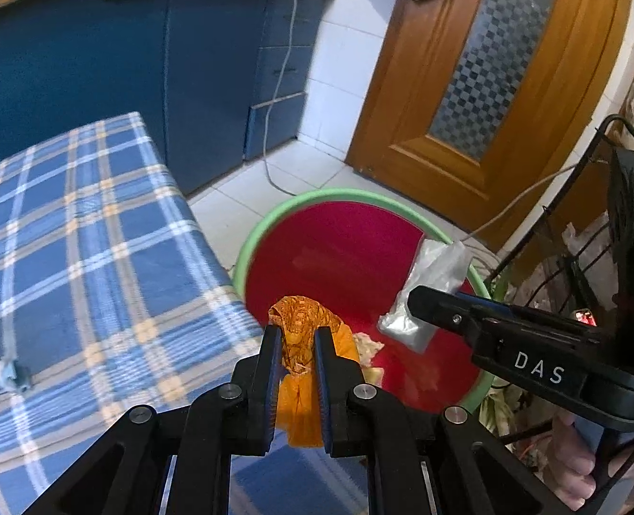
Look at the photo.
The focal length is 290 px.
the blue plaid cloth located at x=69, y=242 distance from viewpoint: 16.2 centimeters
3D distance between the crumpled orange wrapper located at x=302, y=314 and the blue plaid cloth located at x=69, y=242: 18.7 centimeters
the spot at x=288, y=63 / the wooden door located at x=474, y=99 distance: 73.5 centimeters
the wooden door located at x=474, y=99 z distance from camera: 87.9 centimeters
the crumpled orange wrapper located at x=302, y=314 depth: 12.1 centimeters
